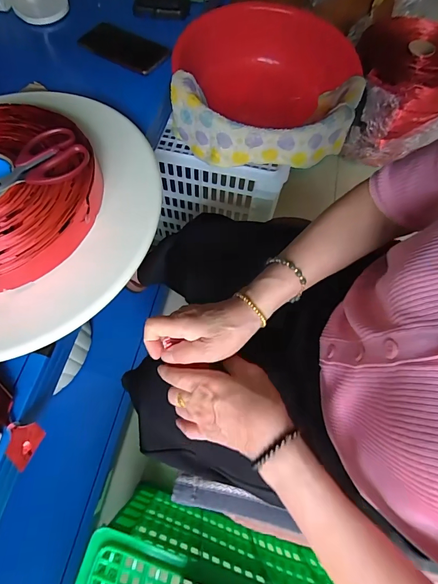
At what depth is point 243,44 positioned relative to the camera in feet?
2.004

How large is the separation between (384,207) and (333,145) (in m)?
0.285

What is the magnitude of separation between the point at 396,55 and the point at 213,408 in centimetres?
118.7

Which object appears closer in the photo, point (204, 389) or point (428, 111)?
point (204, 389)

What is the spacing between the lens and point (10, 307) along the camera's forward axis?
37.1 cm

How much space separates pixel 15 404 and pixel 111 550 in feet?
1.019

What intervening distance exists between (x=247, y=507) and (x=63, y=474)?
20.70 inches

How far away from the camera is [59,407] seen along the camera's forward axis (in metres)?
0.835

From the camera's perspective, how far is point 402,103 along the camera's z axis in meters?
1.014

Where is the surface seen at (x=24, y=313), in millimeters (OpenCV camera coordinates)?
(-216, 19, 369)

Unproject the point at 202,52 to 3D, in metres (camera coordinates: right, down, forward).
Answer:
(-0.033, -0.466, 0.600)

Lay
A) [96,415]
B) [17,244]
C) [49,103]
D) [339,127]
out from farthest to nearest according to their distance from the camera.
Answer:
1. [96,415]
2. [339,127]
3. [49,103]
4. [17,244]

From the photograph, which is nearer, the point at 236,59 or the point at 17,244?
the point at 17,244

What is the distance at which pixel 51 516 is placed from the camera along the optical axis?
0.789 m

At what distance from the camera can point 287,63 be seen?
2.196ft

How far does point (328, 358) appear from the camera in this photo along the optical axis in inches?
14.54

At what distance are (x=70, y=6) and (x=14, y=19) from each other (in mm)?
127

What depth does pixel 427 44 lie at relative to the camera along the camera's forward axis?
1029 mm

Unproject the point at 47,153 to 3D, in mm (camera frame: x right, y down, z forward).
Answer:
(-213, -173, 388)

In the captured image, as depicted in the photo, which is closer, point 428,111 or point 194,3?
point 194,3

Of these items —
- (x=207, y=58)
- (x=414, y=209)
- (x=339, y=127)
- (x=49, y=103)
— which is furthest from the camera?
(x=207, y=58)

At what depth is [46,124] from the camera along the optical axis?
0.419 metres

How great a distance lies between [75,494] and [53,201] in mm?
718
